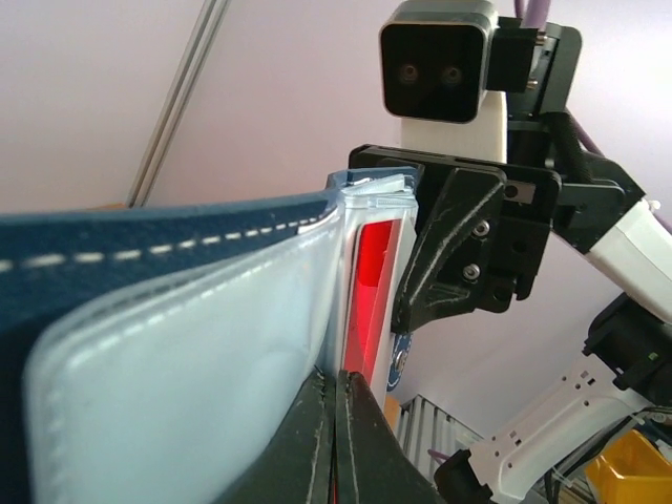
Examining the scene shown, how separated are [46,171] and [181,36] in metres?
0.330

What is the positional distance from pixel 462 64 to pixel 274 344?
0.439 feet

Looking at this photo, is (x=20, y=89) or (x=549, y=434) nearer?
(x=549, y=434)

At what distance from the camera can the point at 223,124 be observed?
0.803m

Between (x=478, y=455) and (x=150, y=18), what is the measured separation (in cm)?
79.5

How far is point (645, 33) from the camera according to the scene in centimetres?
59.6

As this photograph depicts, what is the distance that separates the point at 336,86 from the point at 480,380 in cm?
61.8

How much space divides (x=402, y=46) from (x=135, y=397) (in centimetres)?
15.7

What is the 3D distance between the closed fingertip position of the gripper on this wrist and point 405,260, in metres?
0.057

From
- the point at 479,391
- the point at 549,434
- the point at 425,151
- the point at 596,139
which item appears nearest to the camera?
the point at 425,151

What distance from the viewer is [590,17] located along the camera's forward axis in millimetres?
607

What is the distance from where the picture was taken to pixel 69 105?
624 millimetres

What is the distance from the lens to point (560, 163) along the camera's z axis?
0.255 m

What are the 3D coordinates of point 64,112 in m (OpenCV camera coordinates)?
(-0.411, -0.209, 0.624)

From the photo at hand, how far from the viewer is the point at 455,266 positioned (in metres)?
0.183

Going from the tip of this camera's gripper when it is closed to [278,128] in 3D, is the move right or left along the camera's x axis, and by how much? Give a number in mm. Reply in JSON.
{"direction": "left", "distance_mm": 103}

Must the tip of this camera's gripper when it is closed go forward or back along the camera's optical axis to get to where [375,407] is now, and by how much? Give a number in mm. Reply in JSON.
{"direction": "back", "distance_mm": 21}

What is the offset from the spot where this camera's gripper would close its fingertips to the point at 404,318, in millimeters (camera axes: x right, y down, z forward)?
(23, -11, 37)

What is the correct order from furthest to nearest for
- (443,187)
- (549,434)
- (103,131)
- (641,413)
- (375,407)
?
1. (103,131)
2. (549,434)
3. (641,413)
4. (443,187)
5. (375,407)

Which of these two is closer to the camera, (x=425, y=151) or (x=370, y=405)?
(x=370, y=405)

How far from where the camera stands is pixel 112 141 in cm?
74.6

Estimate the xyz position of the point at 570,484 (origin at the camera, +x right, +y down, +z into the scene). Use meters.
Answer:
(0.435, 0.431, 0.745)

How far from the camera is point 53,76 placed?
0.573 m

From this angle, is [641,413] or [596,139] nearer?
[641,413]

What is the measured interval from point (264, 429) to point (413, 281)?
72 mm

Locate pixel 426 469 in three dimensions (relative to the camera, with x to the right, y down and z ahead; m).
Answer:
(0.154, 0.362, 0.668)

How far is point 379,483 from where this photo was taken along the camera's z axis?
53 mm
